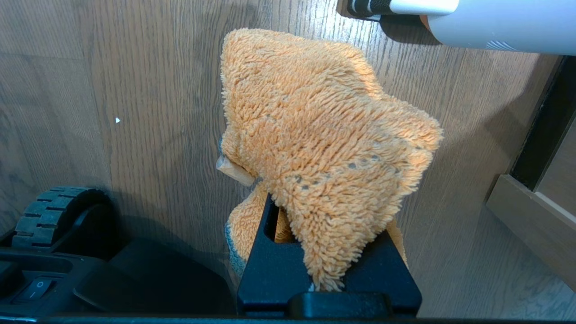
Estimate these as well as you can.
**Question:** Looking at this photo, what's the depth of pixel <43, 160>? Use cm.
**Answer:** about 45.4cm

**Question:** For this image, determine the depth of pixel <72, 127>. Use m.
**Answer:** about 0.430m

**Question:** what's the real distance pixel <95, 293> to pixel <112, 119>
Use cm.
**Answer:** about 24.5cm

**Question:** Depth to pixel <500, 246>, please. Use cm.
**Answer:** about 51.4cm

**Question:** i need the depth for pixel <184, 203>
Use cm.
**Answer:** about 47.7cm

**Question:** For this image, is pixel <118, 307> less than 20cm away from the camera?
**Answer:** no

